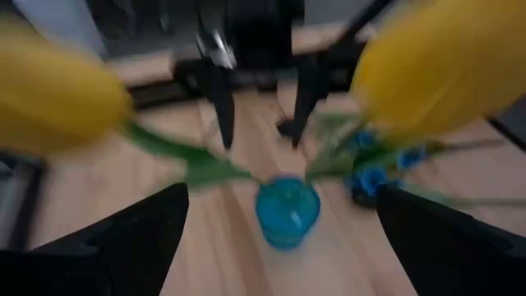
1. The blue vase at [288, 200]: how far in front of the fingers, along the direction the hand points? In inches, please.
roughly 5.8 in
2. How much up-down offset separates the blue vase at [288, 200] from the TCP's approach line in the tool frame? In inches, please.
down 3.5 in
